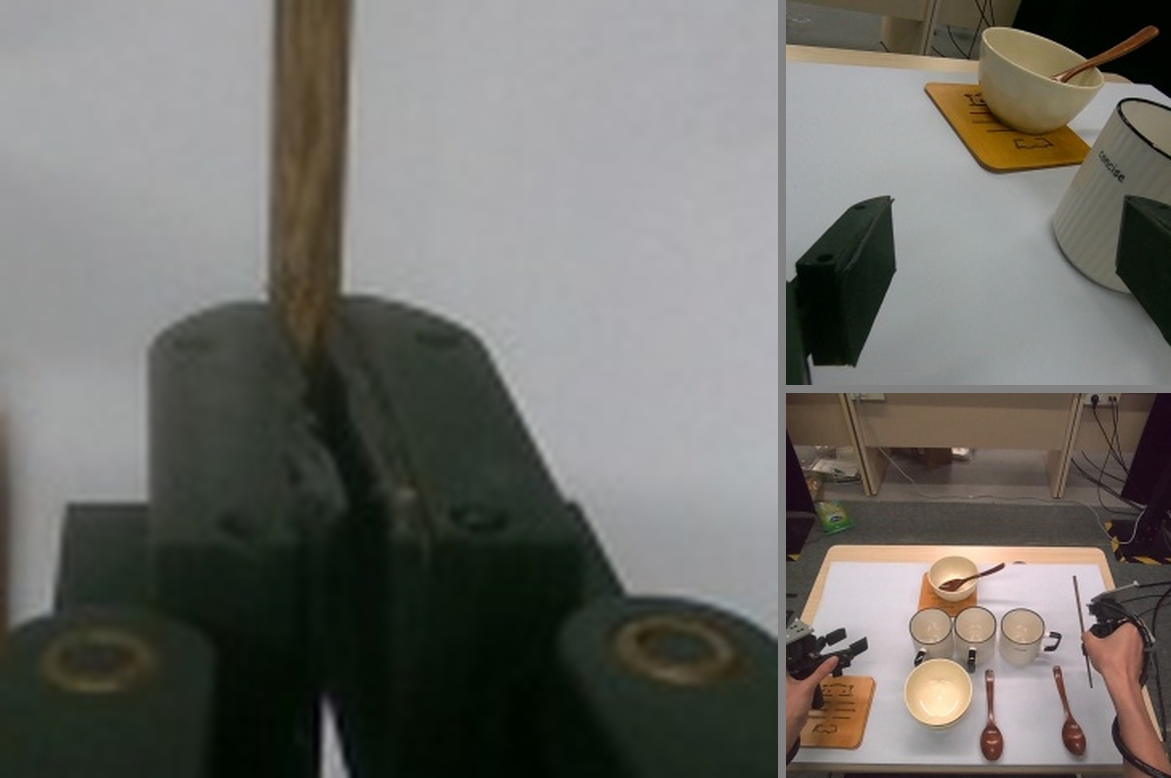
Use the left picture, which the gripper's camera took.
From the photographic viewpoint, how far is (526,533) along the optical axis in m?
0.080

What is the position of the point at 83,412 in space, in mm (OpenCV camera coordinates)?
(-38, 3, 178)

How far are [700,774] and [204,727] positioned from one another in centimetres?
2.2

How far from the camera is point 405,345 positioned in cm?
10.5

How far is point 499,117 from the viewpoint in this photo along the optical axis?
177mm

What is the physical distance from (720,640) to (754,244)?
0.361ft

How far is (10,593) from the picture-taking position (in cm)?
17.9

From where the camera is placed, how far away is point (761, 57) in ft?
0.585

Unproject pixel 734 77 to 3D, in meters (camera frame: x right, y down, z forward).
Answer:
(0.040, -0.037, 0.178)

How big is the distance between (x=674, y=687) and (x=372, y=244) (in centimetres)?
11.0

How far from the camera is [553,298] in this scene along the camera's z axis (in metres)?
0.179

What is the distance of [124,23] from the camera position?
17.4 cm

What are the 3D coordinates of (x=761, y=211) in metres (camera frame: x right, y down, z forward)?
(0.043, -0.021, 0.180)

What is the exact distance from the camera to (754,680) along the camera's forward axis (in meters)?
0.074

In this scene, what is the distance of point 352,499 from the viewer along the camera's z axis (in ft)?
0.294

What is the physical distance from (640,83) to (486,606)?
0.369ft
